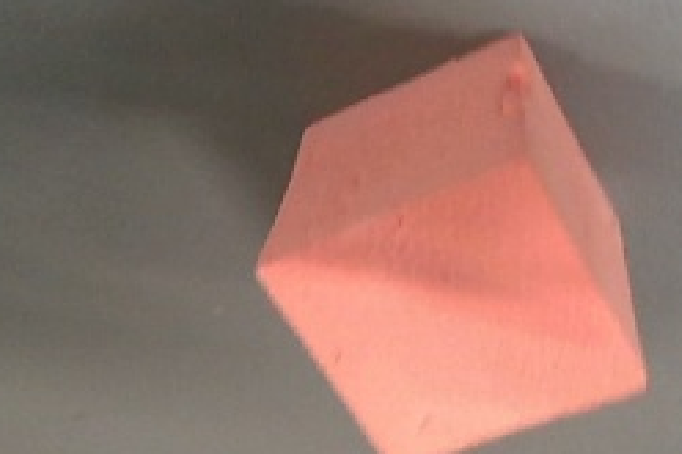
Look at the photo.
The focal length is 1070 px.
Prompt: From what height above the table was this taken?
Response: approx. 22.8 cm

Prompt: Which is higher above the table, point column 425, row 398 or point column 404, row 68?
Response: point column 425, row 398

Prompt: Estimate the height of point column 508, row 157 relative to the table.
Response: approx. 5.6 cm

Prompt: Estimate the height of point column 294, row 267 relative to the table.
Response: approx. 6.0 cm

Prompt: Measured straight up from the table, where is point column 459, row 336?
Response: approx. 5.8 cm

